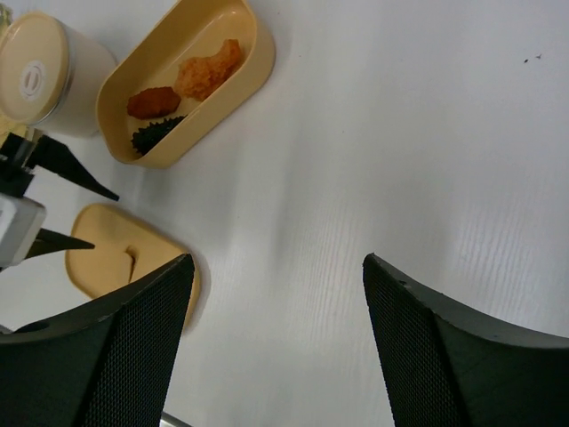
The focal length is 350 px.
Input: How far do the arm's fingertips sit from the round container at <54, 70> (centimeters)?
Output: 33.5
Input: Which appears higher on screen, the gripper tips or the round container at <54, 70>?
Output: the round container at <54, 70>
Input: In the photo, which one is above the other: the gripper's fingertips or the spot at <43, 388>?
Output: the gripper's fingertips
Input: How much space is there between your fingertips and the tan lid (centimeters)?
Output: 37.8
